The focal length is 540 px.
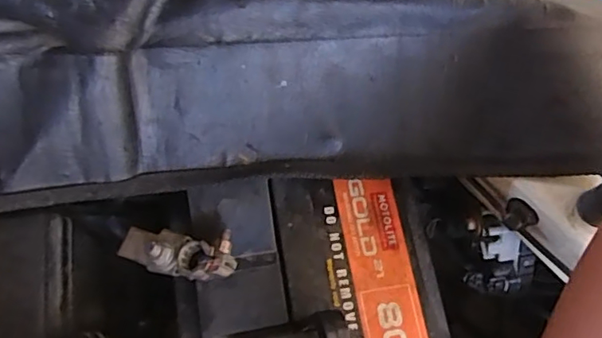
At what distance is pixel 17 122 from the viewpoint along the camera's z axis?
11.81 inches

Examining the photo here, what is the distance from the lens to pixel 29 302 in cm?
33.8

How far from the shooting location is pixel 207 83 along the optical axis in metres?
0.325

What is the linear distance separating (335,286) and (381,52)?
0.489 ft

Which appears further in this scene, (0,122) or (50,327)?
(50,327)

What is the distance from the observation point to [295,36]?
323mm

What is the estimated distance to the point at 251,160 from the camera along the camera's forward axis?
1.124 feet

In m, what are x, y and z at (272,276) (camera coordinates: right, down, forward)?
(-0.018, 0.068, 0.342)

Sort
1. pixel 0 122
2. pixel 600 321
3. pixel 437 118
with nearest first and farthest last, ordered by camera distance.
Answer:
pixel 600 321 < pixel 0 122 < pixel 437 118

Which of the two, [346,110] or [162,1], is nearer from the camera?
[162,1]

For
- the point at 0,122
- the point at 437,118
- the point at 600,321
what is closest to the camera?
the point at 600,321

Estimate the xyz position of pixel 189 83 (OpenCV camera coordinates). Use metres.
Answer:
(-0.066, -0.051, 0.325)

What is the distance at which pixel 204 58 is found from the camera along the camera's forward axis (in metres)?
0.318

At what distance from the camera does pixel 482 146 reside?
1.075 feet

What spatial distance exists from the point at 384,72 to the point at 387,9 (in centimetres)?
3.8

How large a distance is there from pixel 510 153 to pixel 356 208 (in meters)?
0.103

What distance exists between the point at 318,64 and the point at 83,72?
13.4 cm

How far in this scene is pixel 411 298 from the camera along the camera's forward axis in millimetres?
340

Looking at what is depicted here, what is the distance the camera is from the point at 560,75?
0.323 metres

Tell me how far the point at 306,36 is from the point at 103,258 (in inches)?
9.96

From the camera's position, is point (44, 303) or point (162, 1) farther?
point (44, 303)

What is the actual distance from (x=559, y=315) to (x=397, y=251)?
11.5cm

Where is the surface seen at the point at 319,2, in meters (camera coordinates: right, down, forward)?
(0.011, -0.097, 0.316)
